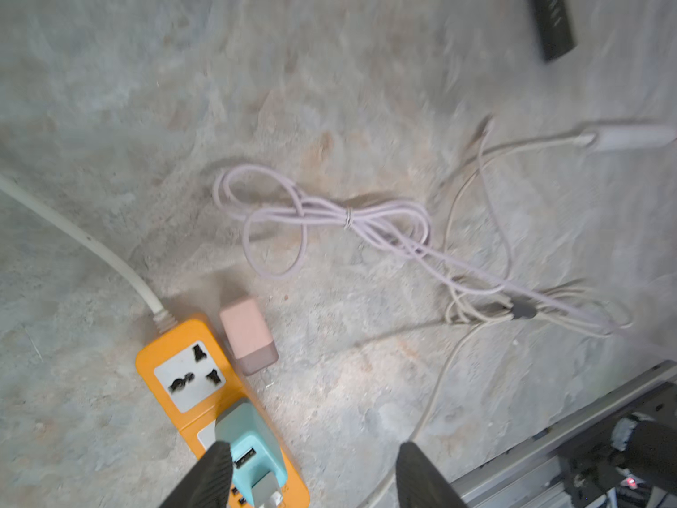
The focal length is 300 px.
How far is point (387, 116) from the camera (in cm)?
25.7
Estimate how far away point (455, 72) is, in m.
0.27
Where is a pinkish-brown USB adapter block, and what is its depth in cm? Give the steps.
Location: (249, 334)
Endpoints: (234, 302), (262, 368)
Apparent span = √((262 − 234)² + (368 − 302)²) = 72 px
Physical span ≈ 4.4 cm
Distance = focal length × physical span / apparent span = 300 × 4.4 / 72 = 18.3 cm
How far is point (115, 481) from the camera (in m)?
0.21
